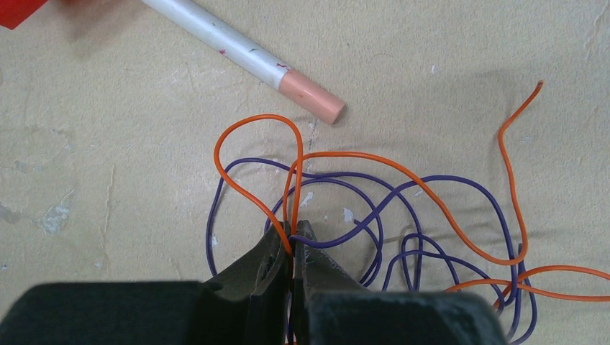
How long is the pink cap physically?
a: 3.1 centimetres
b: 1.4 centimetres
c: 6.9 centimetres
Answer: a
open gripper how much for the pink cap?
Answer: 1.2 centimetres
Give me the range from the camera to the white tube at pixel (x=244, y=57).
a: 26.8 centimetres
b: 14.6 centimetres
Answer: b
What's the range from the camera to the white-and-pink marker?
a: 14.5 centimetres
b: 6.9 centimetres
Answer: a
